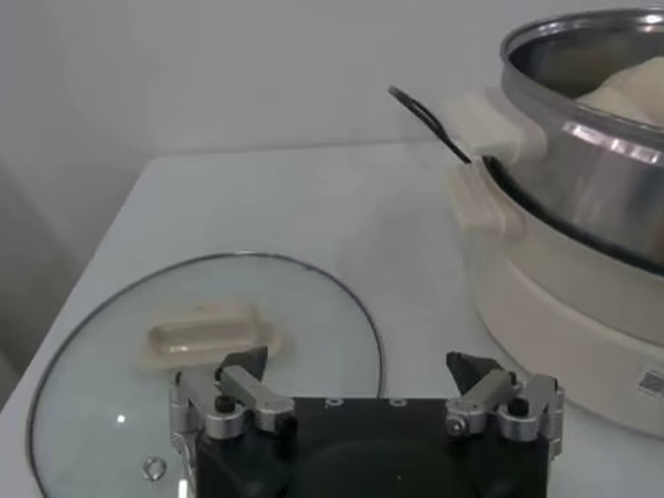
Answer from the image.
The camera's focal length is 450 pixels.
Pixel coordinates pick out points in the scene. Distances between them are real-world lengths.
spatial distance the point at (x=171, y=209) to the point at (x=438, y=387) ... 38 centimetres
depth at the point at (x=29, y=45) ... 56 centimetres
depth reading for the point at (x=171, y=209) ... 55 centimetres
the point at (x=438, y=387) distance from viewpoint ... 35 centimetres
depth at the point at (x=482, y=306) ... 38 centimetres
depth reading for the point at (x=77, y=299) ... 43 centimetres
